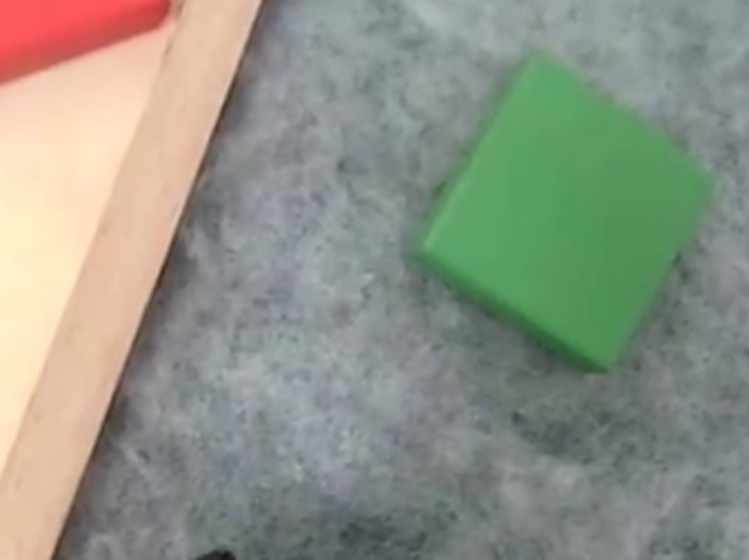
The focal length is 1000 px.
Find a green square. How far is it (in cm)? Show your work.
Position in the image: (561, 212)
Endpoints: (501, 317), (629, 109)
Size in the image = sqrt((629 - 501)^2 + (317 - 109)^2) = 244 px
Real size ≈ 3.8 cm
Distance = focal length * real size / size in the image = 1000 * 3.8 / 244 = 15.6 cm
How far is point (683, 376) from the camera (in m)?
0.165
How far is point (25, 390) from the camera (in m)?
0.140
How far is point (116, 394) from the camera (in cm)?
14.5
